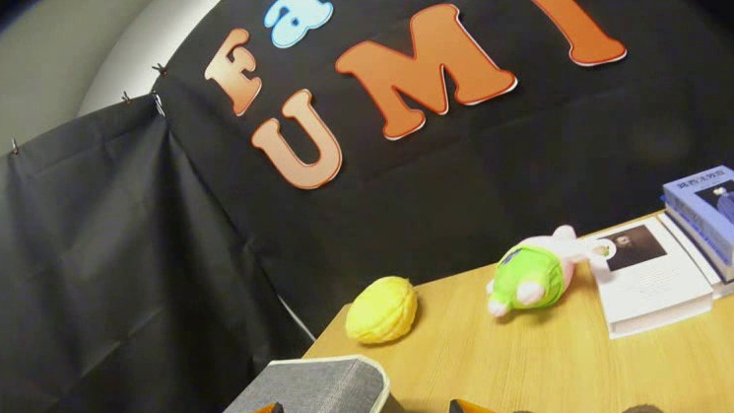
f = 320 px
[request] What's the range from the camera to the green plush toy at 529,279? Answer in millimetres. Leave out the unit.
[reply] 413
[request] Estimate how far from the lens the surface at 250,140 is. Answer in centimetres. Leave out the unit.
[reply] 109.2
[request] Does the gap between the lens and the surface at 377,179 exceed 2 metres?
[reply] No
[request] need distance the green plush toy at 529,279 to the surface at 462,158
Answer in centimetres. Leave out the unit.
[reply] 44.6
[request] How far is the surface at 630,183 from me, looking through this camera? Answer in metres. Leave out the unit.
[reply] 0.577
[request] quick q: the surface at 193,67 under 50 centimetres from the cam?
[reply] No
